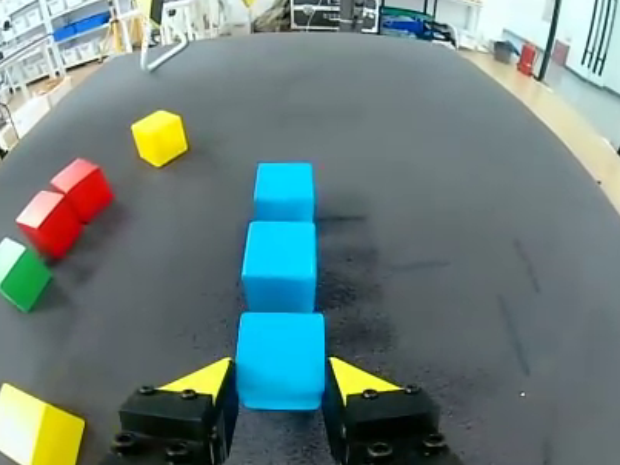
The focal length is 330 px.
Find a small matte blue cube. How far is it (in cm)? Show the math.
Pixel: (279, 362)
Edge pixels: (234, 361), (325, 361)
Span in the image = 325 − 234 = 91 px
Physical span ≈ 3.1 cm
Distance from the camera = focal length × physical span ÷ span in the image = 330 × 3.1 ÷ 91 = 11.2 cm
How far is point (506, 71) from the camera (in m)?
2.87
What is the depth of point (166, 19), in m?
2.09
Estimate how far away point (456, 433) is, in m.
0.11
